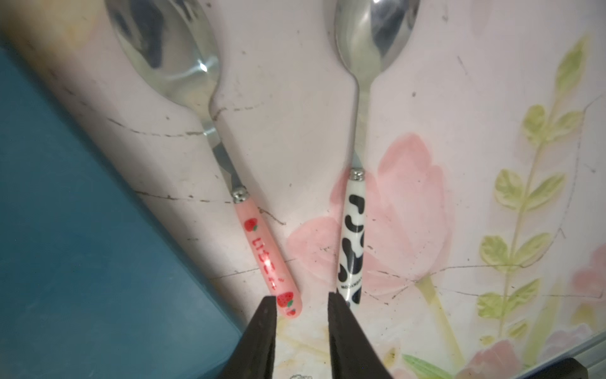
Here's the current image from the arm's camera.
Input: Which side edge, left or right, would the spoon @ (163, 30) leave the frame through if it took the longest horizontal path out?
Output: Right
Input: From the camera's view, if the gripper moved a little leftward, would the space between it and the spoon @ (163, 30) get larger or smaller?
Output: Smaller
